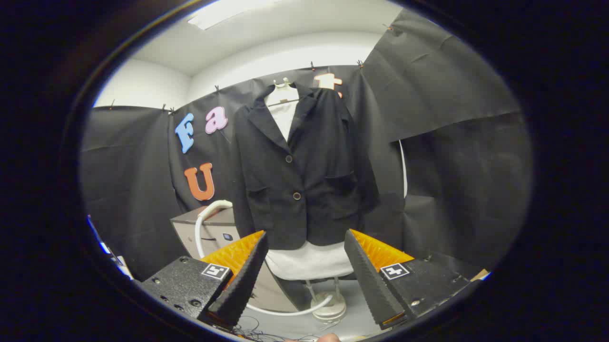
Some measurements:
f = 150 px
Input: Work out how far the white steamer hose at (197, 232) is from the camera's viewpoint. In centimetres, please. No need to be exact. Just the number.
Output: 42
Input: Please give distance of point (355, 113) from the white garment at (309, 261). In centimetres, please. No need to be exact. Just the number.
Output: 94
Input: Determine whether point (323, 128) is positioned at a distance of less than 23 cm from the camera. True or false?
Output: false
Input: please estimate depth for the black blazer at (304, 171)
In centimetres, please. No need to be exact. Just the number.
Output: 44
